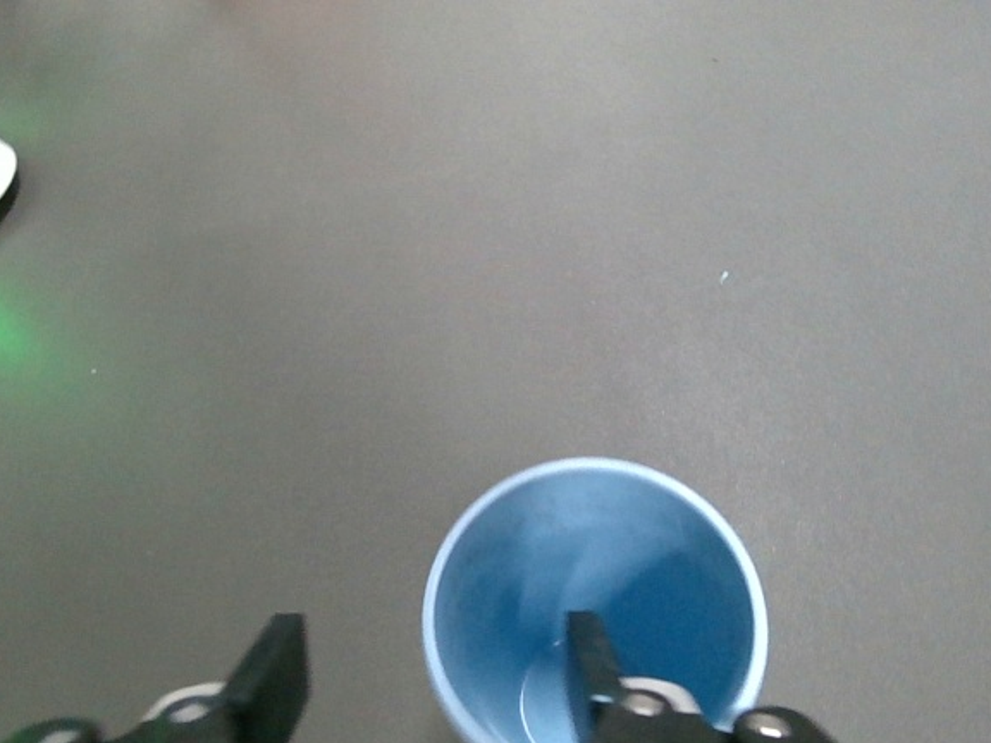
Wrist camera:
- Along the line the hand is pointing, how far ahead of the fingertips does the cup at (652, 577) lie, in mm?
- 15 millimetres
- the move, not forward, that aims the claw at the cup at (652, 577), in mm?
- Right by 57 millimetres, then up by 19 millimetres
